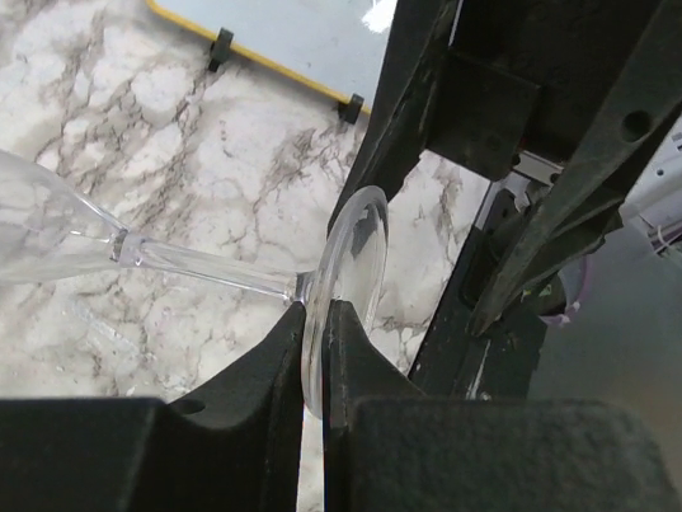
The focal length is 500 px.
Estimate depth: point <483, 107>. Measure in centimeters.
Roughly 20.1 centimeters from the viewpoint.
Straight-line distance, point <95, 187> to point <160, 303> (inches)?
Approximately 4.1 inches.
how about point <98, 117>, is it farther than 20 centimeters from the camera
Yep.
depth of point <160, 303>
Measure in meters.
It's about 0.364 meters away.
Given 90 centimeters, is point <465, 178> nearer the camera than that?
Yep.
